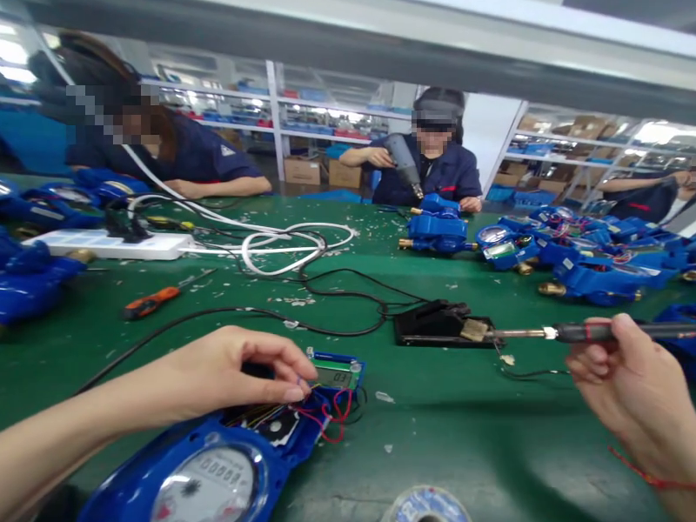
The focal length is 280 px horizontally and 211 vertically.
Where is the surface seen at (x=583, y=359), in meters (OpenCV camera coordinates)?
(0.199, 0.111, 0.201)

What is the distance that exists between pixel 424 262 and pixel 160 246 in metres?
0.532

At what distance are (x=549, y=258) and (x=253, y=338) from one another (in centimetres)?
64.1

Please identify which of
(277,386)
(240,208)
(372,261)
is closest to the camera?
(277,386)

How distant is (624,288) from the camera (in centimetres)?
44.3

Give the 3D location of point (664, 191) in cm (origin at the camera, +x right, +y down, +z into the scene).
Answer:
(163.0, -48.6, 123.0)

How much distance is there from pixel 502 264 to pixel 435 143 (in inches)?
31.11

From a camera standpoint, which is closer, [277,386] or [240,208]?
[277,386]

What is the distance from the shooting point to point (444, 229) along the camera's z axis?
2.145 feet

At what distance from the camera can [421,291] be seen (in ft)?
1.664

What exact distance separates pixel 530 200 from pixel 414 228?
193.28 inches

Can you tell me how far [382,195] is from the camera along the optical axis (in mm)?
1378

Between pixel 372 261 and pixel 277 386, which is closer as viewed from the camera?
pixel 277 386

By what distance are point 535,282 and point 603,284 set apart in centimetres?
13.9

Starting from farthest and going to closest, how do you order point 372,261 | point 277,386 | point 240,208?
point 240,208
point 372,261
point 277,386

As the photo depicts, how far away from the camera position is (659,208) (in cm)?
119.5

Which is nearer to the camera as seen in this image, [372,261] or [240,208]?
[372,261]

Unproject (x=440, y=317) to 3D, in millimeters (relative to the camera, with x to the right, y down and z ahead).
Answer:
(129, 104, 362)

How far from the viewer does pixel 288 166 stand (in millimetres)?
4333

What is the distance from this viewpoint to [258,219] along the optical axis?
2.826ft

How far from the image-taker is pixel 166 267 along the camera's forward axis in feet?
1.865

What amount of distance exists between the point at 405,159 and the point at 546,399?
95.7cm

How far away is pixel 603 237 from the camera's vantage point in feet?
2.122
